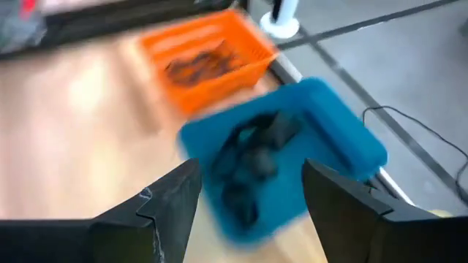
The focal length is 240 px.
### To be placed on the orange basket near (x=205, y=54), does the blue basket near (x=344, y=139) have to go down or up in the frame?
up

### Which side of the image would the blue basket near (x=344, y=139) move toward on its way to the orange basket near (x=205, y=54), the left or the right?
left

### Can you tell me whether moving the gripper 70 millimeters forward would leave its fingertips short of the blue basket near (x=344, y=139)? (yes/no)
Yes.

